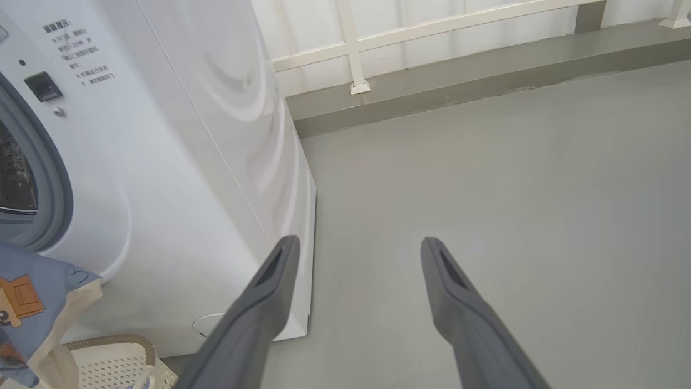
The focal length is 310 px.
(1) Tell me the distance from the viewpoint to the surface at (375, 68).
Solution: Approximately 44.6 inches
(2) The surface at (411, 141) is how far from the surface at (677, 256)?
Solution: Approximately 23.8 inches
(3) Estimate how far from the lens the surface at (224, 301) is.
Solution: Approximately 16.7 inches
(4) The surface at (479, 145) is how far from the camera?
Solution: Approximately 31.4 inches
